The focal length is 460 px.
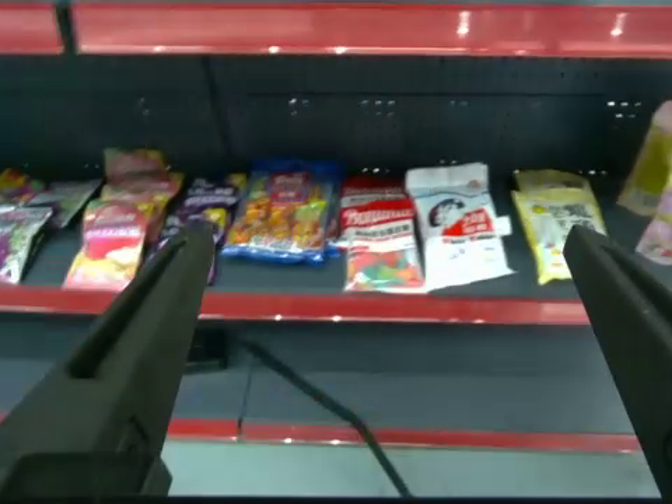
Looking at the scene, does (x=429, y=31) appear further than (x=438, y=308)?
No

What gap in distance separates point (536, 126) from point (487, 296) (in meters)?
0.32

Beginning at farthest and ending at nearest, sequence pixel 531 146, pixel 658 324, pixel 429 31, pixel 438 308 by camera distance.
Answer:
pixel 531 146
pixel 438 308
pixel 429 31
pixel 658 324

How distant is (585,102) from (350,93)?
385 millimetres

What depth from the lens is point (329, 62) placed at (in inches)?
28.27

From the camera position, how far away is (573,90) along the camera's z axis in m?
0.72

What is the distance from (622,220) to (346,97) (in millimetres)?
513

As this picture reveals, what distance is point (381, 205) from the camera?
2.440 ft

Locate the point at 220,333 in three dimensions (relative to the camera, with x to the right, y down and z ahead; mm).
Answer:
(-259, 186, 1051)

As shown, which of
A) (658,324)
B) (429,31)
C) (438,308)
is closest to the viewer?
(658,324)

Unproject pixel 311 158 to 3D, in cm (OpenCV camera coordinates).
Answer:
(-4.3, -16.9, 84.8)

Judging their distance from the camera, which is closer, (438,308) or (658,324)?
(658,324)

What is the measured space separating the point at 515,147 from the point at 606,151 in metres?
0.17

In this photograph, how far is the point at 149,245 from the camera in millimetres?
747

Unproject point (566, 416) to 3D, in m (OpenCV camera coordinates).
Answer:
(0.481, 0.343, 0.928)

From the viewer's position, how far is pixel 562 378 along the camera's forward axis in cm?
97.8

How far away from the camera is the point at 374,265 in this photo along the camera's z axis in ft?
2.27

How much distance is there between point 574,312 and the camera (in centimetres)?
66.3

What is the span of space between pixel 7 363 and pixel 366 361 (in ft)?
2.69

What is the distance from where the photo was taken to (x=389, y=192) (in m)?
0.79

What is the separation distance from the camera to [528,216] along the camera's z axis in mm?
738

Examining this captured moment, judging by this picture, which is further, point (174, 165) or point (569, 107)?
point (174, 165)

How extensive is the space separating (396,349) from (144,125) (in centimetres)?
68.2
